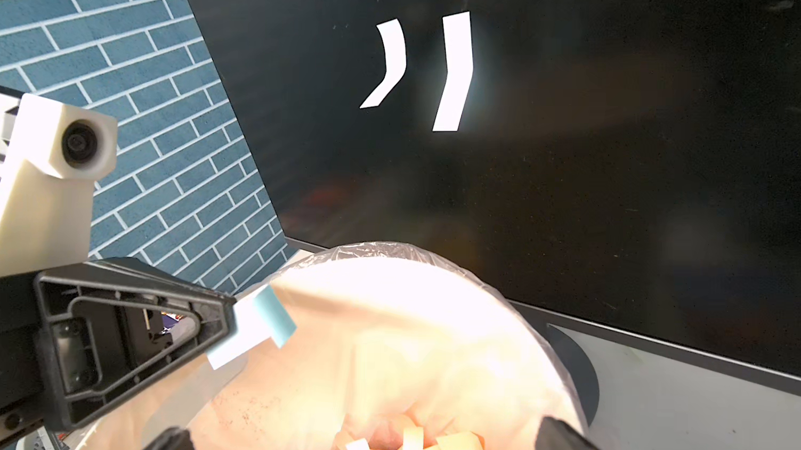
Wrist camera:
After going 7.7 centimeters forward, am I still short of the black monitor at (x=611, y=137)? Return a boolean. True
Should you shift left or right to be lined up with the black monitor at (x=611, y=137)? Right.
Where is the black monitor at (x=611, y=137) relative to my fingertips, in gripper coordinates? Right 16.3 centimeters; up 3.6 centimeters; forward 16.9 centimeters.
